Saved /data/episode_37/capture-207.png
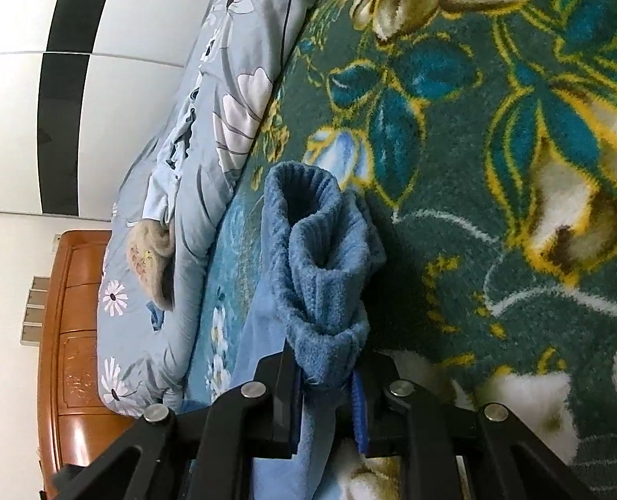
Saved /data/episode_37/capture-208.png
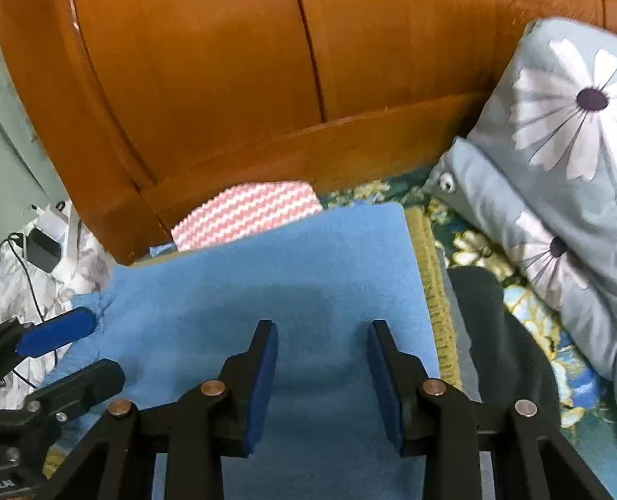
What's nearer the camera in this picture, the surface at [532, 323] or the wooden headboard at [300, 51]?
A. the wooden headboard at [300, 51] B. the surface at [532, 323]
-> B
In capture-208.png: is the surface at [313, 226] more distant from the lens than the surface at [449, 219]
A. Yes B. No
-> B
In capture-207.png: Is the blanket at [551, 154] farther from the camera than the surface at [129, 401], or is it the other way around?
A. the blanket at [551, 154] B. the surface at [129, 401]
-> B
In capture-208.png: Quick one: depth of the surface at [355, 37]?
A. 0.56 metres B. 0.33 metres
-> B
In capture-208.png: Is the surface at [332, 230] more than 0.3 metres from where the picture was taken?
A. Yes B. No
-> B
